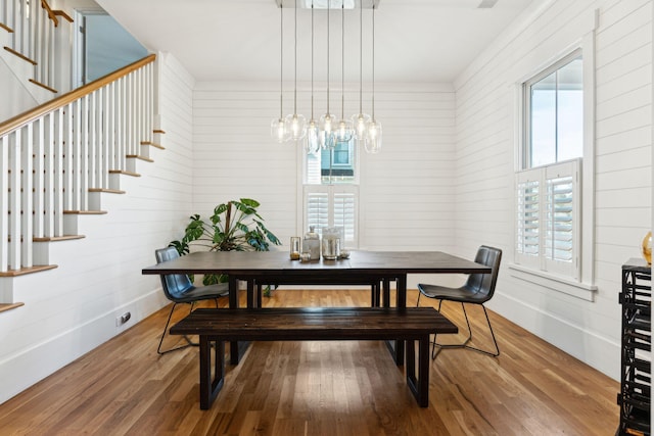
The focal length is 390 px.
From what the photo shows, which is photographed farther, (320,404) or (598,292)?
(598,292)

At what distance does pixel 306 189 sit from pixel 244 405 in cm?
374

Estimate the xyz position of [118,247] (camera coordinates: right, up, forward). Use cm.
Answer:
(-193, -27, 363)

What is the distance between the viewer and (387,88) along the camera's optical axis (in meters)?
5.70

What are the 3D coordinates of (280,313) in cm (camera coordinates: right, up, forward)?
(-30, -61, 250)

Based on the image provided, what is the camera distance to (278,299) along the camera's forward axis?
509cm

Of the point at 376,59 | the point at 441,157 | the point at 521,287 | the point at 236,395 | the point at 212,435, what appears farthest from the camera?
the point at 441,157

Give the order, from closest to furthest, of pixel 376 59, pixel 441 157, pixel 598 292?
pixel 598 292 → pixel 376 59 → pixel 441 157

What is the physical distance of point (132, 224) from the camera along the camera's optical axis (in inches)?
152

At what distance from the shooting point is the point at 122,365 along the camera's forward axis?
2861mm

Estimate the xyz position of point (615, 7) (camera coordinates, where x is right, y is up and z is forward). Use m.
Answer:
(1.96, 1.43, 2.66)

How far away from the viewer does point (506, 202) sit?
4113 millimetres

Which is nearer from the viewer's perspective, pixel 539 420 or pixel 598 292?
pixel 539 420

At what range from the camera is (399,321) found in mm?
2373

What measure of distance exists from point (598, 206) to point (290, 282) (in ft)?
7.86

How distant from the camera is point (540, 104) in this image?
3736 mm

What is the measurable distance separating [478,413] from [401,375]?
0.62 metres

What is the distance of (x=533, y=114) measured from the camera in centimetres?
386

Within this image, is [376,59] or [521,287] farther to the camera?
[376,59]

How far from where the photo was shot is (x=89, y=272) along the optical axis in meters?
3.19

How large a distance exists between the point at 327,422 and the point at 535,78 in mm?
3542

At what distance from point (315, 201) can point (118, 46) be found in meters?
3.59

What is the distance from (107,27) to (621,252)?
21.0ft
